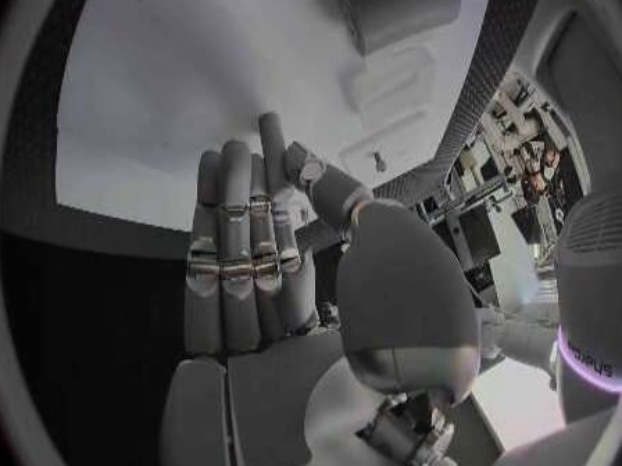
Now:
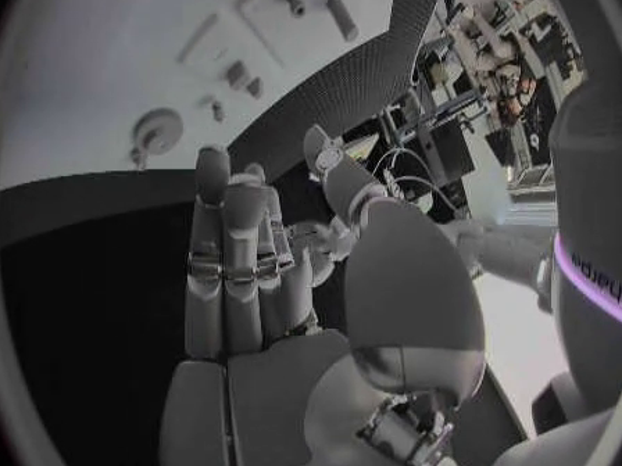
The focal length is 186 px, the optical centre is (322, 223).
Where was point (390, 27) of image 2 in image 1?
[436, 153]
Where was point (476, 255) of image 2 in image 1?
[497, 340]
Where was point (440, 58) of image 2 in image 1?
[469, 146]
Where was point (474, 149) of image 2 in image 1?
[499, 230]
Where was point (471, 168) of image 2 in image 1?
[496, 252]
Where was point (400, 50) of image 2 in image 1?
[439, 166]
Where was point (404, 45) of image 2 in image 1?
[443, 162]
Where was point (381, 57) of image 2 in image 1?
[423, 173]
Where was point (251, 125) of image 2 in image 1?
[316, 218]
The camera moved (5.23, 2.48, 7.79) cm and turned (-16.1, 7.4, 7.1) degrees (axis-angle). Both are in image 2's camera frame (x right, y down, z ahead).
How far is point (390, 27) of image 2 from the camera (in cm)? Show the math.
In image 1: (436, 153)
Lens distortion: too large to triangulate
Depth by eye ≈ 21.0 cm
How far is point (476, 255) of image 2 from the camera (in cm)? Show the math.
In image 1: (497, 340)
Lens distortion: too large to triangulate
Depth by eye ≈ 38.5 cm
